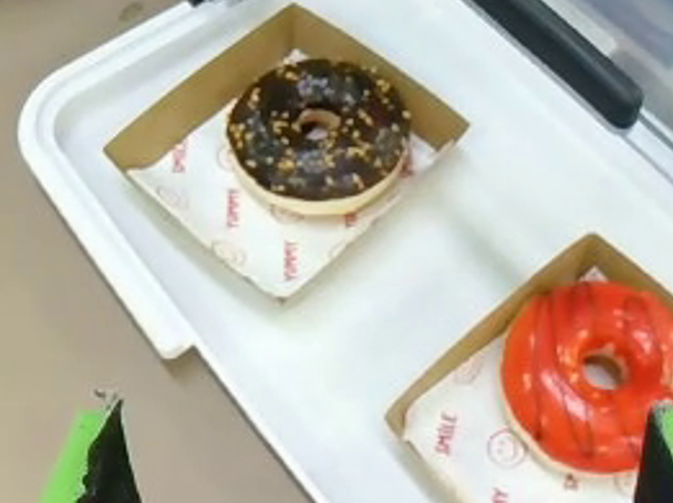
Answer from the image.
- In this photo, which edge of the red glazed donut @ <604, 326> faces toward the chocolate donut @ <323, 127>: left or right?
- left
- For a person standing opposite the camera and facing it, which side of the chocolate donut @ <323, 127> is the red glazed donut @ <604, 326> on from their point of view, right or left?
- left
